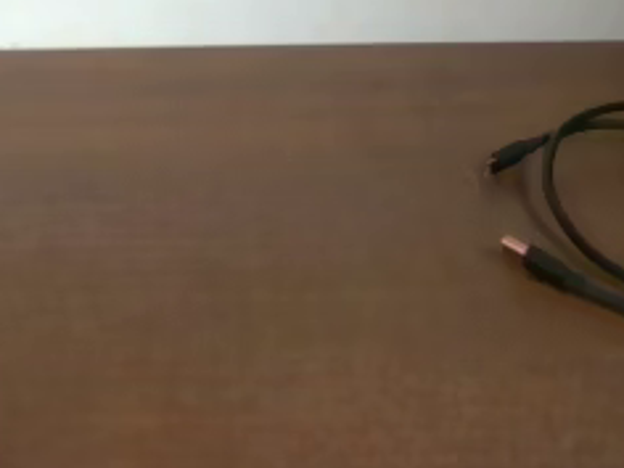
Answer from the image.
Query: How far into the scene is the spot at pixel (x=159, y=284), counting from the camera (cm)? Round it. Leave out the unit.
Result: 39
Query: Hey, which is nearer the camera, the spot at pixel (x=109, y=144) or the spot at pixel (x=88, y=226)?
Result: spot at pixel (x=88, y=226)
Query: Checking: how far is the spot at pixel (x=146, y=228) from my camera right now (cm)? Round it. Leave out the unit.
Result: 43
